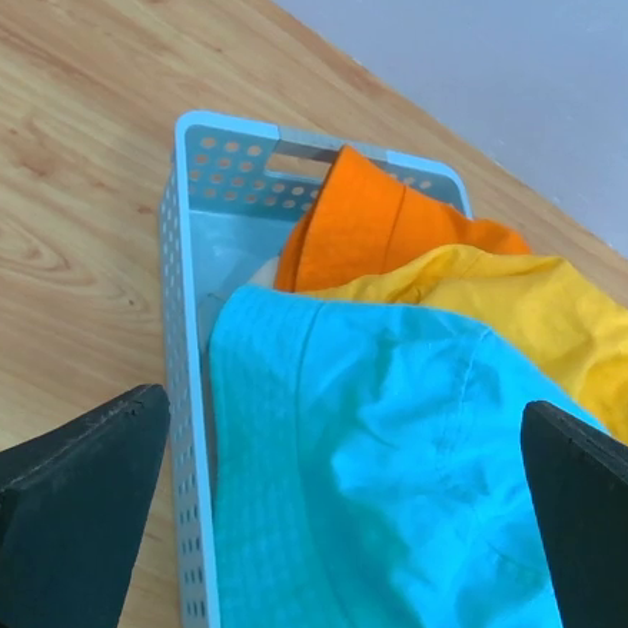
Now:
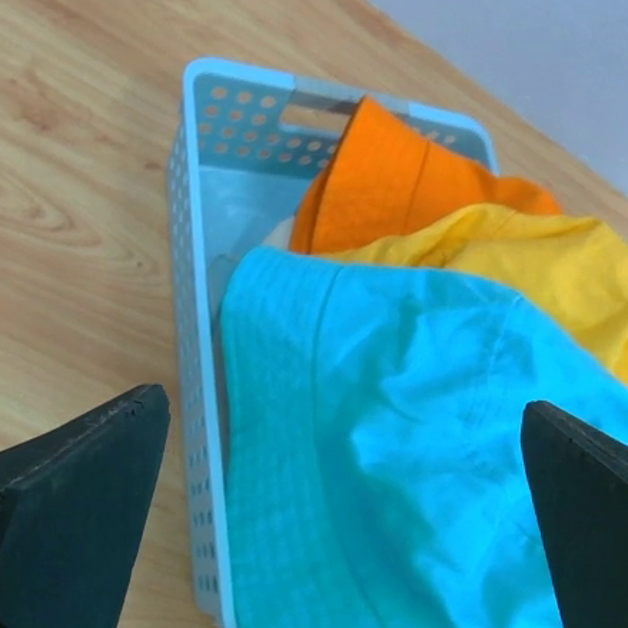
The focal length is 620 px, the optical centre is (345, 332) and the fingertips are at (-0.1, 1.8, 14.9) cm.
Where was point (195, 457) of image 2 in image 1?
[184, 485]
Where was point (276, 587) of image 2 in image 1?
[261, 608]
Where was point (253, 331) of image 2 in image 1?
[240, 364]
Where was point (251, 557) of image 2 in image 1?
[237, 580]
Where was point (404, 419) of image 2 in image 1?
[381, 445]
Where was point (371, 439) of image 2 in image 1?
[350, 465]
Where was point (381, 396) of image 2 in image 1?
[359, 424]
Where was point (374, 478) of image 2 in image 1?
[353, 501]
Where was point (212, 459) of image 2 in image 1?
[200, 487]
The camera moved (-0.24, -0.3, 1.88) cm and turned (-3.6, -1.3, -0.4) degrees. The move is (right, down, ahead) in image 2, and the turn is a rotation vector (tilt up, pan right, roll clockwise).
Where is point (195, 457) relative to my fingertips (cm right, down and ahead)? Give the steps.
Same point in image 1: (184, 485)
Lens distortion: small, but the shift is too small to rely on once the turn is undone
Depth by eye: about 30.8 cm
Right of the camera = (x - centre x) * depth / focal length = (195 - 345) * 30.8 / 620 = -7.5 cm
Down from the camera = (y - centre y) * depth / focal length = (457 - 332) * 30.8 / 620 = 6.2 cm
Offset = (right, down, depth) - fingertips = (-7.5, 6.2, 30.8) - (-0.1, 1.8, 14.9) = (-7.4, 4.4, 15.9) cm
If I closed now, would that point be between the fingertips? no
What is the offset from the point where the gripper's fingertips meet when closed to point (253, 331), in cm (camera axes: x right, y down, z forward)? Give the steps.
Same point in image 1: (240, 364)
Lens distortion: small
Without the rotation = (240, 364) rotated by (3.6, 1.3, 0.4) degrees = (254, 324)
Parallax in y = 324 - 331 = -7 px, too small to triangulate
Depth by eye: about 28.4 cm
Right of the camera = (x - centre x) * depth / focal length = (253 - 345) * 28.4 / 620 = -4.2 cm
Down from the camera = (y - centre y) * depth / focal length = (331 - 332) * 28.4 / 620 = 0.0 cm
Offset = (right, down, depth) - fingertips = (-4.2, 0.0, 28.4) - (-0.1, 1.8, 14.9) = (-4.1, -1.8, 13.5) cm
If I closed now, would that point be between the fingertips? no
